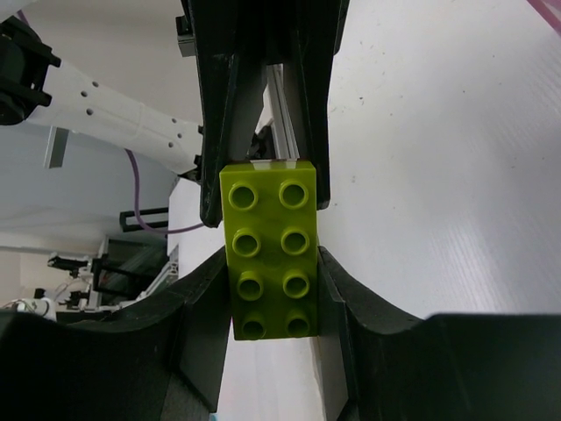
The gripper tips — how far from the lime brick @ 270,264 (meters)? That's about 0.03 meters.
